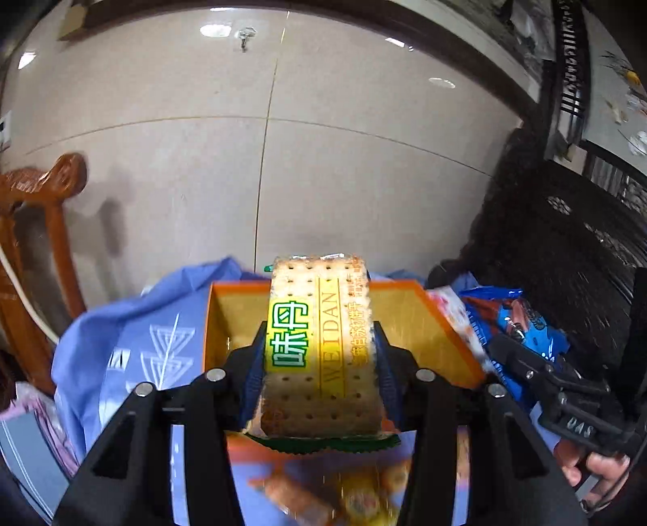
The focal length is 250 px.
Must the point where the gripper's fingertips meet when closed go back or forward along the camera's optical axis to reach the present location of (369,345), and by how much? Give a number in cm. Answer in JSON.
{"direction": "back", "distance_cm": 2.2}

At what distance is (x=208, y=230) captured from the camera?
1.357 feet

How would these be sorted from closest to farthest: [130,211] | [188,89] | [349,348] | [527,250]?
[349,348] → [188,89] → [130,211] → [527,250]

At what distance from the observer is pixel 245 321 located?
1.213ft

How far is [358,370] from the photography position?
10.1 cm

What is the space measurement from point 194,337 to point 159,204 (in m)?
0.236

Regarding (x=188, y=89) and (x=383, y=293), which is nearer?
(x=188, y=89)

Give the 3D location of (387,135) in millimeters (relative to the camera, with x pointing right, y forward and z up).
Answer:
(119, 388, 232)

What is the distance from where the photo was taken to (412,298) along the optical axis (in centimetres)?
41.6

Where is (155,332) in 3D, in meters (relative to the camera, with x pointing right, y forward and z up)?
(-0.285, 0.352, -0.114)

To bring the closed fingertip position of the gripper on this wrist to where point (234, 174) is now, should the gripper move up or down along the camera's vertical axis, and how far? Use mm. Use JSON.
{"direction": "up", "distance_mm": 184}

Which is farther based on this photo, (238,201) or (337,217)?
(337,217)

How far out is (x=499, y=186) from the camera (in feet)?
1.310

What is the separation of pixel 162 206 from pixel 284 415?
412mm

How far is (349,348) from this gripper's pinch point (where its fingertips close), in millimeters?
28

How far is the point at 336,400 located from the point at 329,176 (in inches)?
15.03

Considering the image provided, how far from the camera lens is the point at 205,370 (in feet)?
0.706

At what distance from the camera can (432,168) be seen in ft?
1.457

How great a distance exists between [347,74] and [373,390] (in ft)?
1.380

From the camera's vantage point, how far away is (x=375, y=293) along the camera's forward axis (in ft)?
1.335

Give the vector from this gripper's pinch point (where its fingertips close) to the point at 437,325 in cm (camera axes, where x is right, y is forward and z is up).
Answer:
(18.6, 22.6, -5.8)

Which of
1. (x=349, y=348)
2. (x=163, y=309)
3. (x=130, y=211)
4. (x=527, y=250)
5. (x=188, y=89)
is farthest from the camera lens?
(x=527, y=250)

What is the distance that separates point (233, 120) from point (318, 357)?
0.364 m

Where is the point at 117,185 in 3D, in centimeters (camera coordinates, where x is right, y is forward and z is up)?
(-35.4, 31.2, 14.1)

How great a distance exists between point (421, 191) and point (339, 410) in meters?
0.480

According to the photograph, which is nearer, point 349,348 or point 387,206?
point 349,348

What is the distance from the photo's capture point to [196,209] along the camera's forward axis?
1.262 ft
